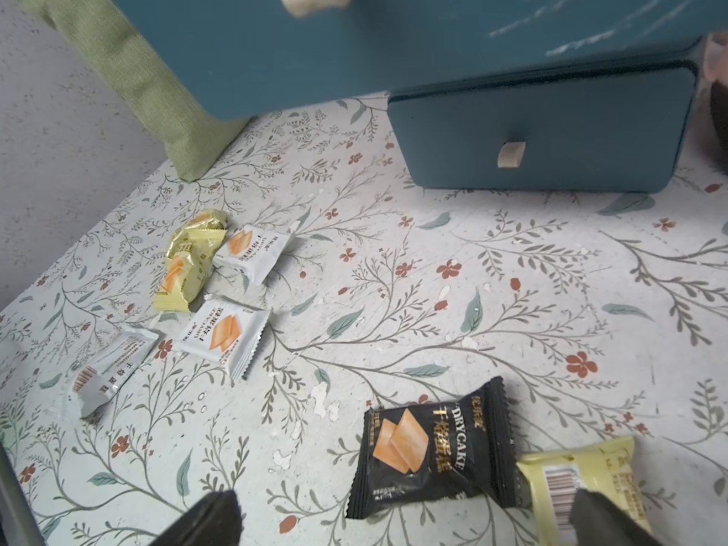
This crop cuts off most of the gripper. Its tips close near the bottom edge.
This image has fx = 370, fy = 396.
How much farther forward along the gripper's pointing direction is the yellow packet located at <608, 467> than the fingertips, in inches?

roughly 1.8 in

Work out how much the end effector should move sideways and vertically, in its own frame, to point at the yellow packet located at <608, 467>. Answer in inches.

3.3 in to the right / 1.4 in down

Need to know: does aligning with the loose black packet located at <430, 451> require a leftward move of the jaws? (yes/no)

no

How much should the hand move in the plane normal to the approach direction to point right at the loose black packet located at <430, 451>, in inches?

0.5 in to the right / 2.0 in down

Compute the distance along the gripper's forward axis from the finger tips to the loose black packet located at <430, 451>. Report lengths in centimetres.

roughly 6.9 cm

